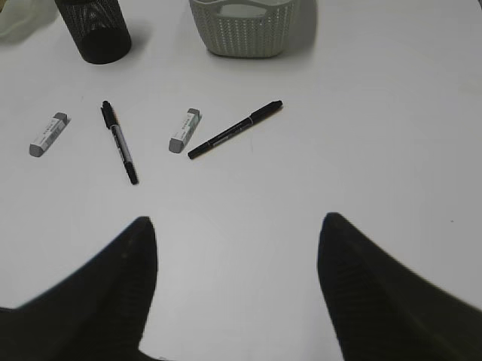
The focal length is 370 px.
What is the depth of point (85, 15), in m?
0.487
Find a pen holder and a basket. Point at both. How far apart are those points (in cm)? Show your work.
Pen holder: at (96, 24), depth ≈ 50.1 cm
Basket: at (235, 28), depth ≈ 47.5 cm
Offset across the image ≈ 18.8 cm
Depth offset = 50.1 - 47.5 = 2.6 cm
Total distance = √(offset across the image² + depth offset²) = √(18.8² + 2.6²) = 19.0 cm
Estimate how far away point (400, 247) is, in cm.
35.5
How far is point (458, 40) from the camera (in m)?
0.522
